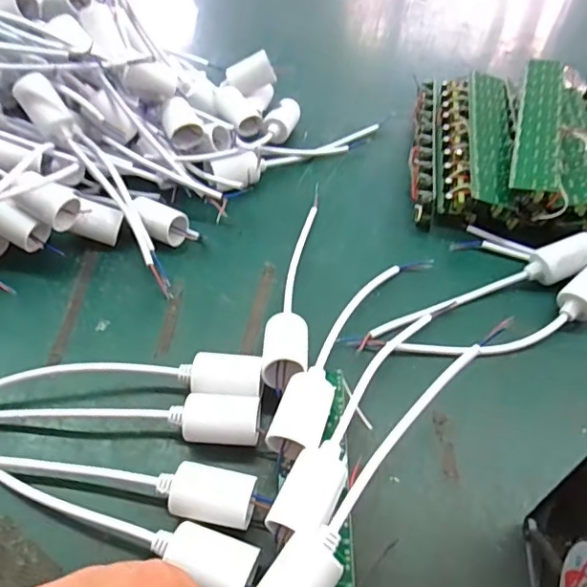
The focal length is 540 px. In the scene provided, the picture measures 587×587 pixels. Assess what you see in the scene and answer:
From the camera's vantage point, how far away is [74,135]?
0.447 m

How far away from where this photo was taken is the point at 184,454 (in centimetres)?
32.6

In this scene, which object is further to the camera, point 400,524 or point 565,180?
point 565,180

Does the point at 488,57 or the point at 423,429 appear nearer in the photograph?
the point at 423,429

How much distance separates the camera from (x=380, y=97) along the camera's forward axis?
0.599m

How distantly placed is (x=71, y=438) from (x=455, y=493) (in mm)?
234

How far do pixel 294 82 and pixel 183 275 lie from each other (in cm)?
31.2

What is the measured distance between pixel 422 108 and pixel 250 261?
0.792 ft

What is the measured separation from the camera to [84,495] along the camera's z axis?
1.011 ft

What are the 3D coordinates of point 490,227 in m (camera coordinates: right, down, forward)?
(0.169, -0.057, 0.460)

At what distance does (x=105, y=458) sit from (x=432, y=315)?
238 millimetres

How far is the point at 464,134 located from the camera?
500mm

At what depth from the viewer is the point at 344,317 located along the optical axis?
1.199 feet

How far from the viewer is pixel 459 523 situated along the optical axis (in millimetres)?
303

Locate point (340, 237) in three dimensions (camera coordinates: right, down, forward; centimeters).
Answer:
(4.0, -4.7, 45.0)

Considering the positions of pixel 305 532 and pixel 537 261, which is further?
pixel 537 261

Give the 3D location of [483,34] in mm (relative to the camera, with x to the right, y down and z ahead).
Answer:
(251, -342, 712)

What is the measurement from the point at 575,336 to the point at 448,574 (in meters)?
0.196

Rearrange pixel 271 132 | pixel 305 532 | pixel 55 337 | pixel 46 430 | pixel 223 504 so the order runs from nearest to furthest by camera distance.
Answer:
pixel 305 532 → pixel 223 504 → pixel 46 430 → pixel 55 337 → pixel 271 132

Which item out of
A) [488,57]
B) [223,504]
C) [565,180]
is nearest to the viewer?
[223,504]

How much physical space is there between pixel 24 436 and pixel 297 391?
6.73 inches

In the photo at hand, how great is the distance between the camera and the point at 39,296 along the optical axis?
404 mm

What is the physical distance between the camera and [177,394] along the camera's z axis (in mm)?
340
